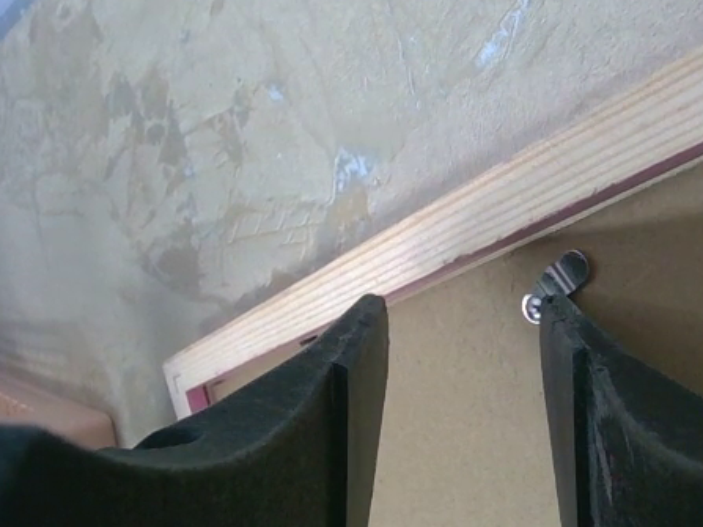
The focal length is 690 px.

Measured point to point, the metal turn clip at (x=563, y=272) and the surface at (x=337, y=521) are 8.0 cm apart.
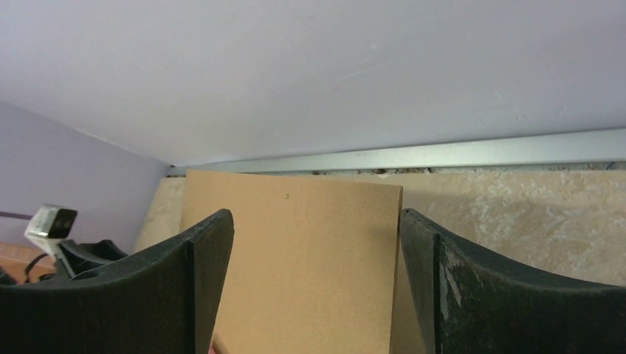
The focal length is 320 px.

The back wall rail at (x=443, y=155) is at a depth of 25.9 cm.
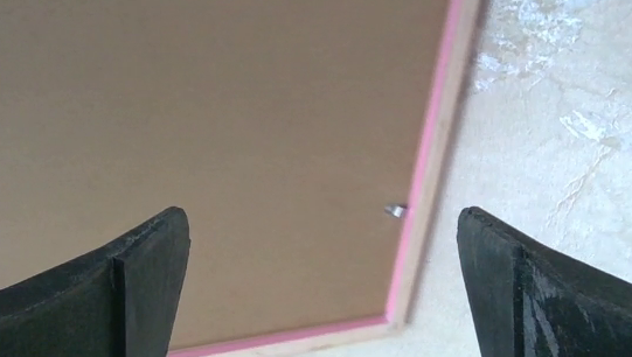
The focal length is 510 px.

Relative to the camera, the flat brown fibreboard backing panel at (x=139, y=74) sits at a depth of 26.4 cm.
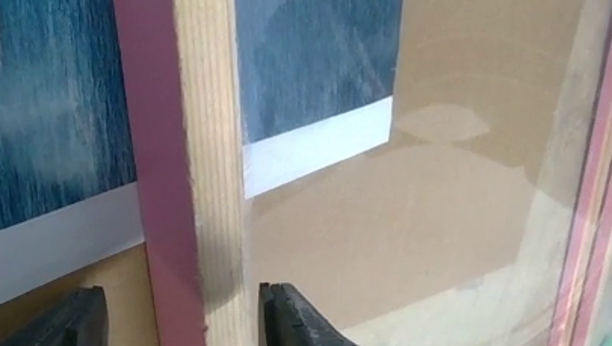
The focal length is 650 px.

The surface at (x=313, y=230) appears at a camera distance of 21.3 cm.
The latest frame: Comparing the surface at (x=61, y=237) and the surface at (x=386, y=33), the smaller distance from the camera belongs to the surface at (x=61, y=237).
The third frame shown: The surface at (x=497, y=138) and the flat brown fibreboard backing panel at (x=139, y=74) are 21.9 cm apart.
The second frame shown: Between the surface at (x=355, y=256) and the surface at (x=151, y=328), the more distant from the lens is the surface at (x=355, y=256).
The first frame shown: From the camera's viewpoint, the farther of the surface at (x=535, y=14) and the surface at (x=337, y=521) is the surface at (x=535, y=14).
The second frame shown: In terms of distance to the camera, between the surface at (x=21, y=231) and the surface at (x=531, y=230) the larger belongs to the surface at (x=21, y=231).
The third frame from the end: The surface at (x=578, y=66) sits 16.1 cm from the camera.
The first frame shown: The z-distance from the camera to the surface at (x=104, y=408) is 42.0 cm.
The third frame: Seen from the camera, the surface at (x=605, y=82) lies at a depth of 27.5 cm.
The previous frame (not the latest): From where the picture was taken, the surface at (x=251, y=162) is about 31.0 cm away.
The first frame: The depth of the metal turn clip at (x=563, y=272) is 14.9 cm.
